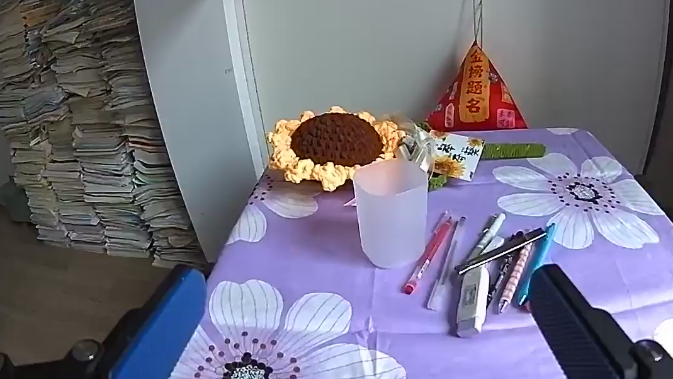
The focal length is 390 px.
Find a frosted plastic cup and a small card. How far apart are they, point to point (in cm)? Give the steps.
Frosted plastic cup: pixel (403, 236), depth: about 38.3 cm
Small card: pixel (456, 153), depth: about 56.2 cm
Difference across the image: about 12.5 cm
Depth difference = 56.2 - 38.3 = 17.9 cm
Total distance = sqrt(difference across the image^2 + depth difference^2) = sqrt(12.5^2 + 17.9^2) = 21.8 cm
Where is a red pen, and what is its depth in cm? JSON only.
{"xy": [445, 224], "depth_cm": 45.3}
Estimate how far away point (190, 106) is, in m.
0.823
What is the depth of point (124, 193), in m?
1.051
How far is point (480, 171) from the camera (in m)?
0.561
